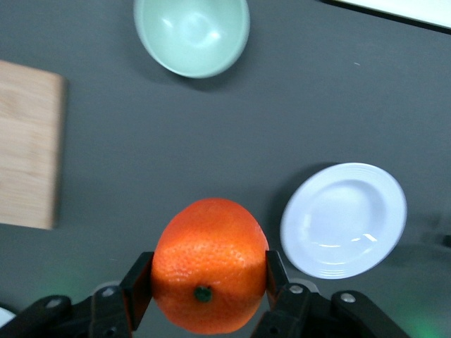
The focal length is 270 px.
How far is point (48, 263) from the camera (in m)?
0.459
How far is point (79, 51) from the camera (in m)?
0.376
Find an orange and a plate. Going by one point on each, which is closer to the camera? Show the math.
Orange: at (209, 264), depth ≈ 12.6 cm
Plate: at (344, 220), depth ≈ 48.7 cm
Comparison: 12.6 < 48.7
Answer: orange
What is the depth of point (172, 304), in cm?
13.0
